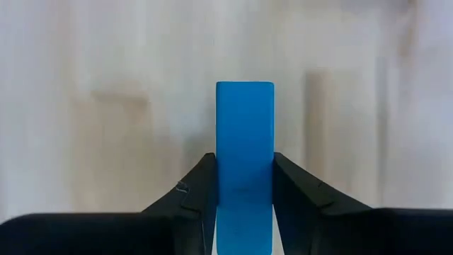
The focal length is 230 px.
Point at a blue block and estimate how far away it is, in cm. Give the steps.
Location: (243, 134)
Edge pixels: (217, 168), (272, 168)
Span in pixels = 272 − 217 = 55 px
True span ≈ 2.1 cm
Depth = focal length × true span / span in pixels = 230 × 2.1 / 55 = 8.8 cm
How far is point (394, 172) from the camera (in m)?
0.136
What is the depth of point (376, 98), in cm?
13.5
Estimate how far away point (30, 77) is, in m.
0.134
